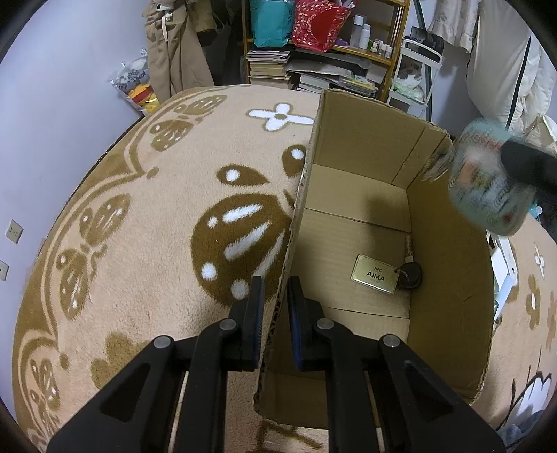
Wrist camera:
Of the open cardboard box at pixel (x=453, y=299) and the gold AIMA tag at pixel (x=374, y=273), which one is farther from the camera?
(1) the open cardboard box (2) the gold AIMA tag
2

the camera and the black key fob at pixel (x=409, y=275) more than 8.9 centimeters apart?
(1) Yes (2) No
1

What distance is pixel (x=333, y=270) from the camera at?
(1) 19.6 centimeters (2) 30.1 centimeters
1

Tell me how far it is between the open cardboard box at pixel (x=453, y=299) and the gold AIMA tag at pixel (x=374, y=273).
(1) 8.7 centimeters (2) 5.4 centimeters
1

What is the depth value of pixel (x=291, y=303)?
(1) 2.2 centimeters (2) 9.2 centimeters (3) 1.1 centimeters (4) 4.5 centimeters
2

